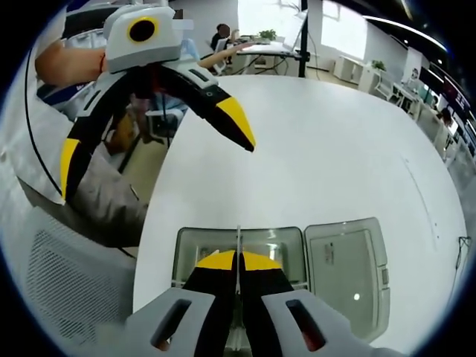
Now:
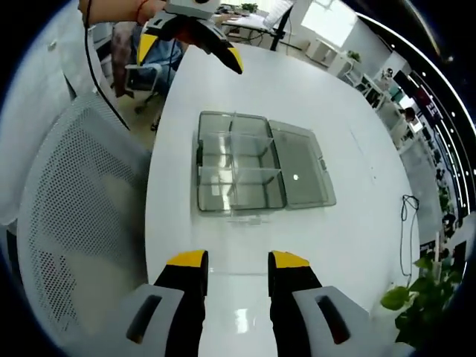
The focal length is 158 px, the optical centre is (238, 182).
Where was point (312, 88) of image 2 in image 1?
[358, 121]
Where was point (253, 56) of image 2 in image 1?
[281, 90]
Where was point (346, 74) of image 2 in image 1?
[377, 87]
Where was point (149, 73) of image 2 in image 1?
[171, 118]
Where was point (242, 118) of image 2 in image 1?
[254, 232]
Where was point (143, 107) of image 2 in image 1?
hidden
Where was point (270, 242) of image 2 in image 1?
out of view
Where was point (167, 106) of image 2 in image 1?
[156, 190]
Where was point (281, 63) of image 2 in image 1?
[314, 92]
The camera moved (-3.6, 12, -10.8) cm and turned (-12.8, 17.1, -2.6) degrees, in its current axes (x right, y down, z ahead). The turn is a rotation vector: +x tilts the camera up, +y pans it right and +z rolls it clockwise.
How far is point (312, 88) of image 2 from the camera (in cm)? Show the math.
In image 1: (358, 121)
Lens distortion: too large to triangulate
Estimated depth ≈ 46.9 cm
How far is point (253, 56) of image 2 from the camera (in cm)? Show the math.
In image 1: (281, 90)
Lens distortion: too large to triangulate
Estimated depth ≈ 48.0 cm
